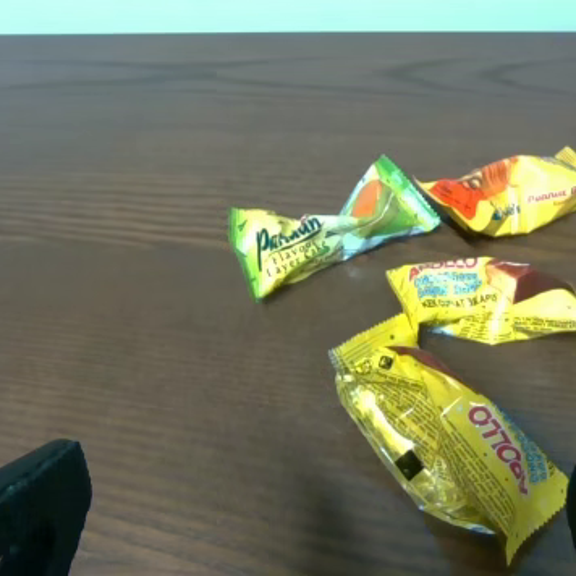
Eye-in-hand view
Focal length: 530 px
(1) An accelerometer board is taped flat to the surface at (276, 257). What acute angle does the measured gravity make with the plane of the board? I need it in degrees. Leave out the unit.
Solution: 46
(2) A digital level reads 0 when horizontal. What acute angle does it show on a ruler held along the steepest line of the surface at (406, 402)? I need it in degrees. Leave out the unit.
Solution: 36
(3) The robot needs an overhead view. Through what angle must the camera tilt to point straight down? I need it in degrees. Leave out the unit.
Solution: 44
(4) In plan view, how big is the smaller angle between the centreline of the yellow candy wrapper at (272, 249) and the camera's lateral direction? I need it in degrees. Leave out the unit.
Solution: 24
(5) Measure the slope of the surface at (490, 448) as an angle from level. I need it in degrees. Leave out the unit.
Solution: 11
